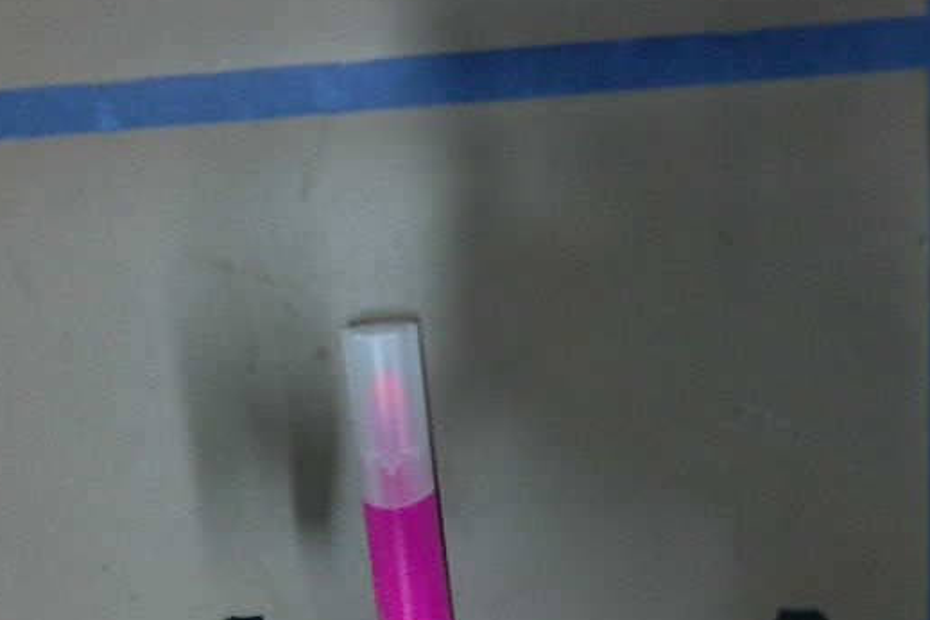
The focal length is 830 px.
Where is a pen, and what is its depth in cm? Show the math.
Pixel: (380, 350)
Edges: (370, 548), (441, 539)
Apparent size = √((441 − 370)² + (548 − 539)²) = 72 px
Real size ≈ 1.4 cm
Depth = focal length × real size / apparent size = 830 × 1.4 / 72 = 16.1 cm
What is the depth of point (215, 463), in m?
0.168
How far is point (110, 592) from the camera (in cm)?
17.4
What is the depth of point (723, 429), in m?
0.163
